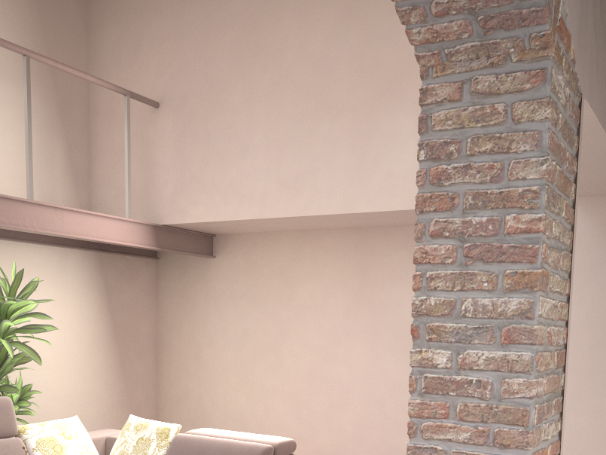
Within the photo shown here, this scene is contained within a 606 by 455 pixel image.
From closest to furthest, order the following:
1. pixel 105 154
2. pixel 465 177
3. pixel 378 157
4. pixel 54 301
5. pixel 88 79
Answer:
pixel 465 177
pixel 378 157
pixel 88 79
pixel 54 301
pixel 105 154

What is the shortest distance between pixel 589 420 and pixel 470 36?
8.78ft

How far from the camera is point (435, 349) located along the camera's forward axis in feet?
6.75

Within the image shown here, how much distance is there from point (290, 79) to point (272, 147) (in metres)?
0.48

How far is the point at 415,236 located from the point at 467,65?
1.65ft

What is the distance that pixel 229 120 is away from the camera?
563 centimetres

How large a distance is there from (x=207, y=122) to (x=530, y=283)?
4.16m

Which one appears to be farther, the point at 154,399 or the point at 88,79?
the point at 154,399

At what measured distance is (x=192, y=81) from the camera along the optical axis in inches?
231

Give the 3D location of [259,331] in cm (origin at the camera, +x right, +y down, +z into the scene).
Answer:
(-39, 92, 609)

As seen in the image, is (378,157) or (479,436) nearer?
(479,436)

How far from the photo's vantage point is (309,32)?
210 inches

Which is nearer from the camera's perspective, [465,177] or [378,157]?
[465,177]

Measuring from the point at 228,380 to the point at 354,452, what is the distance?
143cm

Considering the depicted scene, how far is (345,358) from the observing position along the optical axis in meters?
5.59

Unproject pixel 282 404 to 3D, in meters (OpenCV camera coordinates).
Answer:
(-0.19, 1.53, 5.87)

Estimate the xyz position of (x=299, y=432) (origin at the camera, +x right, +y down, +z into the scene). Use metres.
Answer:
(-0.05, 1.75, 5.74)

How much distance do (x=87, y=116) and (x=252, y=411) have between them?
292 cm

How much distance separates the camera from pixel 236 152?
219 inches

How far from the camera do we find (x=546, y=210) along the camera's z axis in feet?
6.51

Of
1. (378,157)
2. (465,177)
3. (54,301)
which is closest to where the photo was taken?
(465,177)

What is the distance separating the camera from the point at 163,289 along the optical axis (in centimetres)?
675

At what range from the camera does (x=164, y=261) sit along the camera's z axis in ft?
22.2
